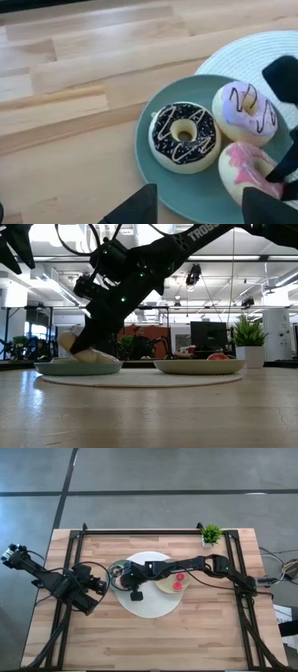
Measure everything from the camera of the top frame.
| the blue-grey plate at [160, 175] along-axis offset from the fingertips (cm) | 19 |
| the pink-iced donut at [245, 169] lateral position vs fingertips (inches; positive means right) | 2 |
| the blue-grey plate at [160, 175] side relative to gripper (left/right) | left |
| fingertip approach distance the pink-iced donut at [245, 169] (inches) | 6 |
